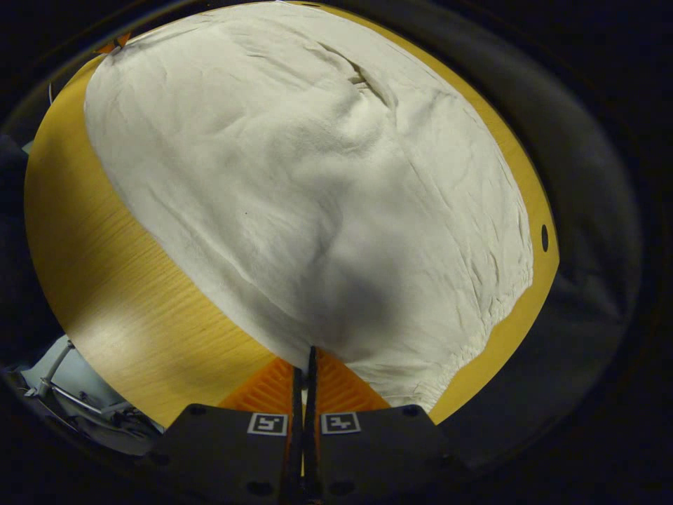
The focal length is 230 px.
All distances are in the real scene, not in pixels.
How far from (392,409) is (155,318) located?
147 millimetres

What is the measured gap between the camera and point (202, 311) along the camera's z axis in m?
0.115

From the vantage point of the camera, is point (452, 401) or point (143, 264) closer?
point (143, 264)

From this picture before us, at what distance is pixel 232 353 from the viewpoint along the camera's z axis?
0.404ft

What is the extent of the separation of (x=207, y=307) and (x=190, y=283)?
0.020m

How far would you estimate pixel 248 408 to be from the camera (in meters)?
0.066

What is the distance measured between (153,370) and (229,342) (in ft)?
0.265

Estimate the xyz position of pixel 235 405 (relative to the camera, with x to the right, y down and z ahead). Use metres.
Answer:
(-0.040, 0.074, 0.067)

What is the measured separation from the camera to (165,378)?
10.9 cm

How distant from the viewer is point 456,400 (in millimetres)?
218

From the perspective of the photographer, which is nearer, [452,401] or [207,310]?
[207,310]

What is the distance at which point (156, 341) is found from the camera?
10.6cm

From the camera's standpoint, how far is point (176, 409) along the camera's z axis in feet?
0.363

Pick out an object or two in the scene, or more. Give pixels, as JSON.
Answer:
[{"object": "trousers", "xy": [310, 176]}]

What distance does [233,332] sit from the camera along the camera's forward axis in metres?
0.122

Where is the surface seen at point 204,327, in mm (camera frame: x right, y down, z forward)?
(-81, 54, 116)
